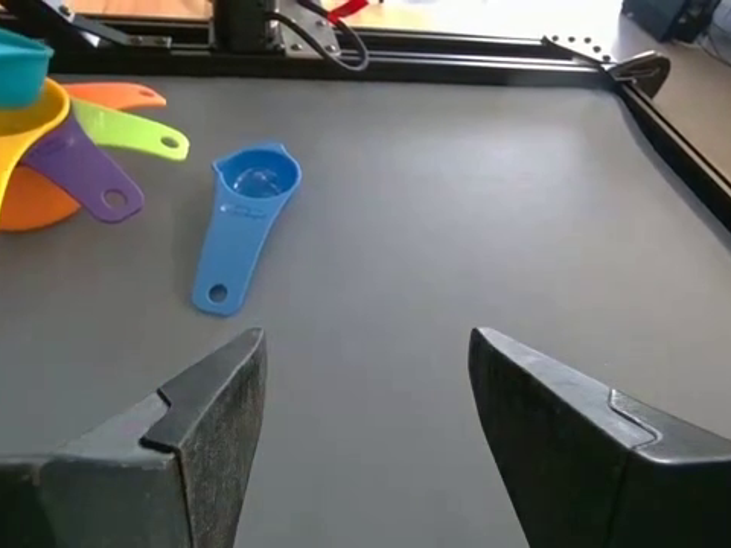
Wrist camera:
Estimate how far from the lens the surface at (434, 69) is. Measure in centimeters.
47.5cm
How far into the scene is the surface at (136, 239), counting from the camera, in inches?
11.7in
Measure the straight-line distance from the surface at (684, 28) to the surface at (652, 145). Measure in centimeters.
309.3cm
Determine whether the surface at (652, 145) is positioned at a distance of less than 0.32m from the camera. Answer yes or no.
no
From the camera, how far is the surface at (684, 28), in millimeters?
2856mm
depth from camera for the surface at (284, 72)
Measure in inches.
17.4in
